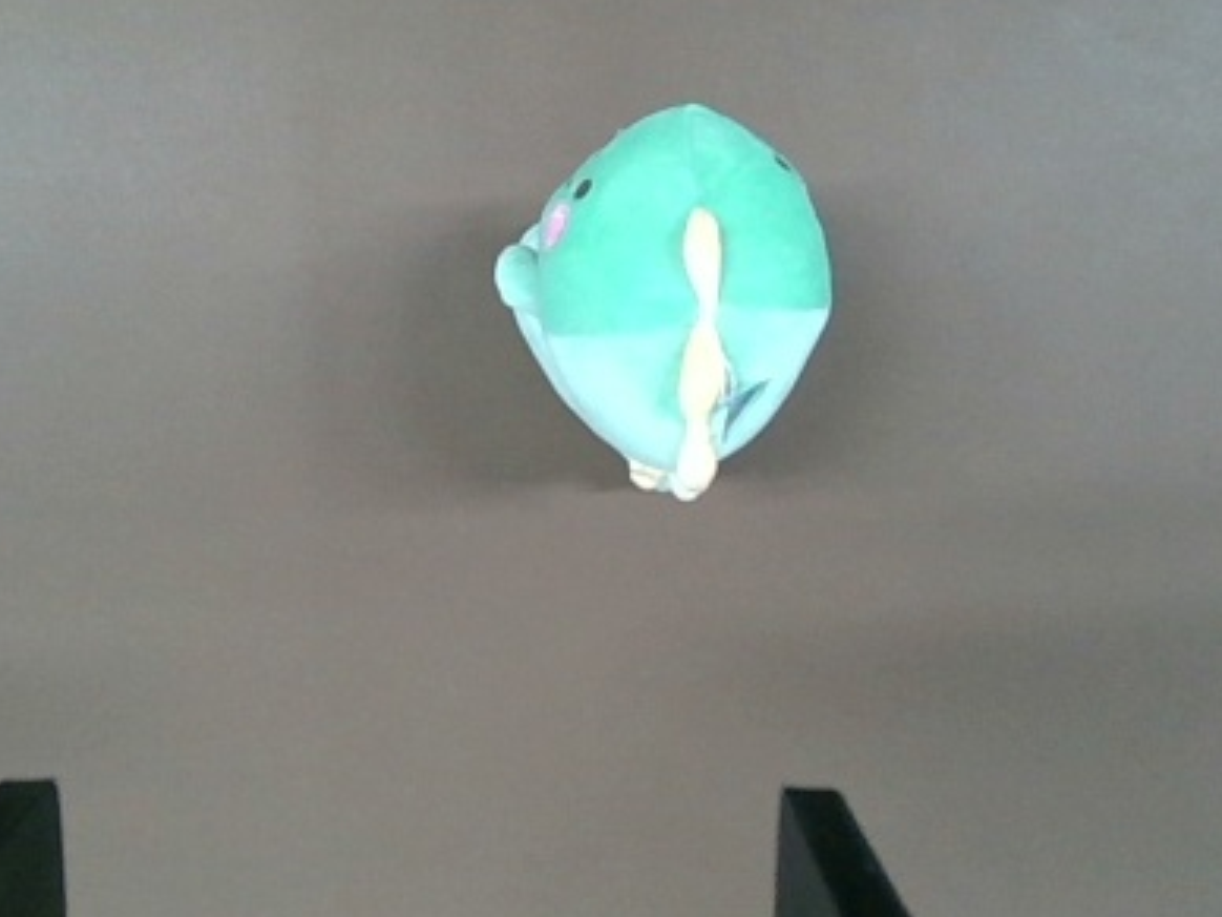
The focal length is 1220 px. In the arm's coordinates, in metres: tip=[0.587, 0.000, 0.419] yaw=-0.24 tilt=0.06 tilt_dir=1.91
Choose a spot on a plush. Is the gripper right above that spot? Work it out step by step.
Plush: at (669, 288)
Going straight down, the gripper lands at: (510, 439)
Gap right in the picture ≈ 0.058 m
Gap up in the picture ≈ 0.071 m
Picture right, in the arm's axes = (cos(yaw), sin(yaw)) = (cos(-0.24), sin(-0.24)) = (0.971, -0.238)
Picture up, in the arm's axes = (-sin(yaw), cos(yaw)) = (0.238, 0.971)
Move = gap right × picture right + gap up × picture up = 0.058 × (0.971, -0.238) + 0.071 × (0.238, 0.971) = (0.073, 0.055) m
Goal = tip + move = (0.587, 0.000) + (0.073, 0.055) = (0.660, 0.055) m
Distance to move = √(0.073² + 0.055²) = 0.091 m
Lined up (within 0.02 m)? 0.091 ≥ 0.02, so no
